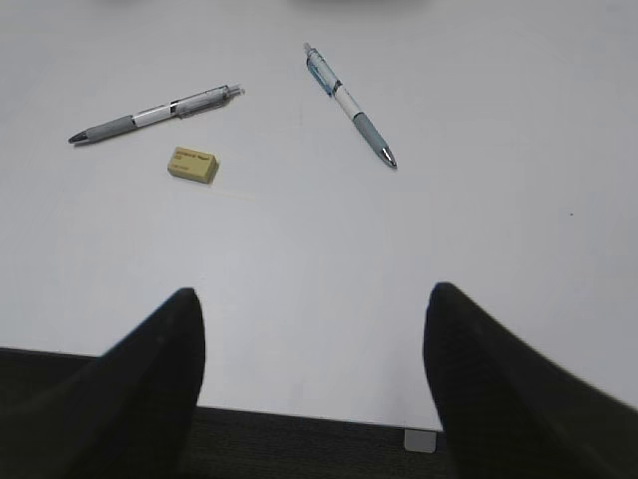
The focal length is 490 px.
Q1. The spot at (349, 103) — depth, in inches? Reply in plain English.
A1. Maybe 16.0 inches.

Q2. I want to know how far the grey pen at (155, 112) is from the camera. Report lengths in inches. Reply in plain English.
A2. Roughly 16.0 inches.

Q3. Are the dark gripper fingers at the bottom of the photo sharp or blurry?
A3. The dark gripper fingers look blurry and out of focus.

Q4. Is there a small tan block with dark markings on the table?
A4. Yes, a small tan block with dark markings is on the table.

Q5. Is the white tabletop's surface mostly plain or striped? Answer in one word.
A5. Plain

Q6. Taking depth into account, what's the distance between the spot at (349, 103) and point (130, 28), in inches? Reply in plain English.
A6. Around 8.8 inches, point to point.

